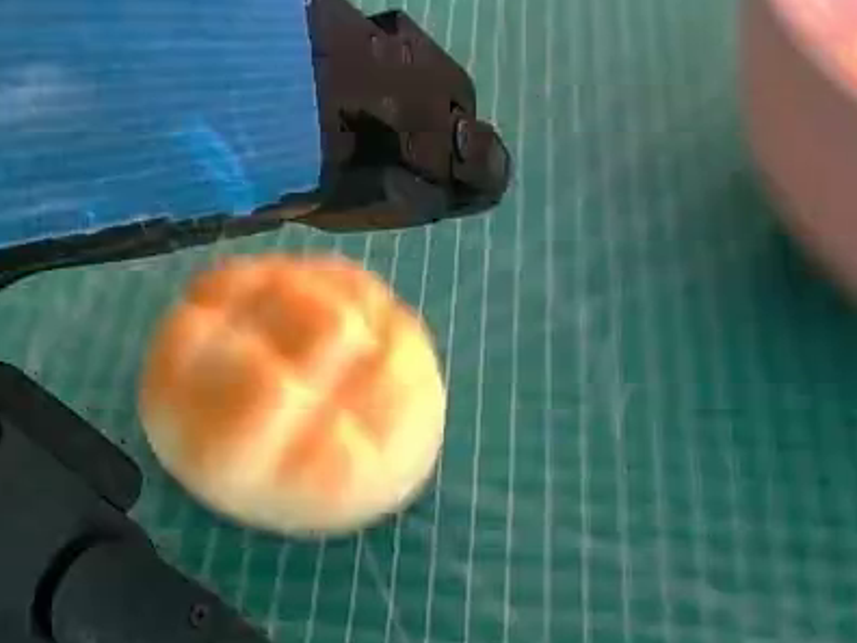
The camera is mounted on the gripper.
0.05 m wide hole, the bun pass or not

No.

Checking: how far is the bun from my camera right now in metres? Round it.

0.19 m.

